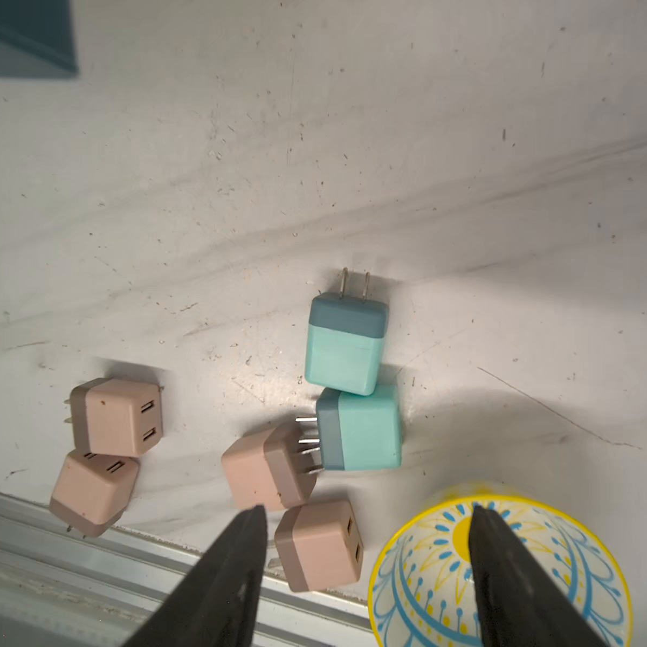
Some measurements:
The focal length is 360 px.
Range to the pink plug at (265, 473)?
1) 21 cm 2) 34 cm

1) 21 cm

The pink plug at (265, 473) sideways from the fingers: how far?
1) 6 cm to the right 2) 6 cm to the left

2) 6 cm to the left

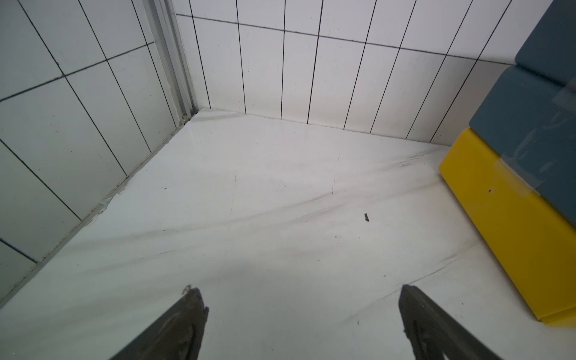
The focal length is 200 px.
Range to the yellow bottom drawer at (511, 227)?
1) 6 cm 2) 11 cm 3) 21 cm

3) 21 cm

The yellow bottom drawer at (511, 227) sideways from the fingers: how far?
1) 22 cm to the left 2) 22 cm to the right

2) 22 cm to the right

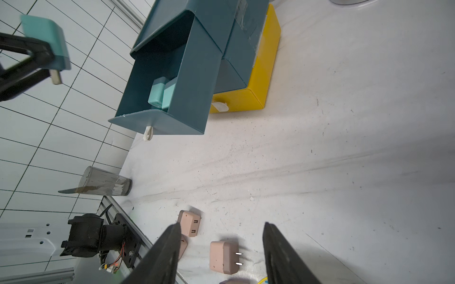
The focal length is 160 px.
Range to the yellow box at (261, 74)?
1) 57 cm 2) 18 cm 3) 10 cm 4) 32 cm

4) 32 cm

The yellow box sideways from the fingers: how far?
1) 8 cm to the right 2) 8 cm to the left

1) 8 cm to the right

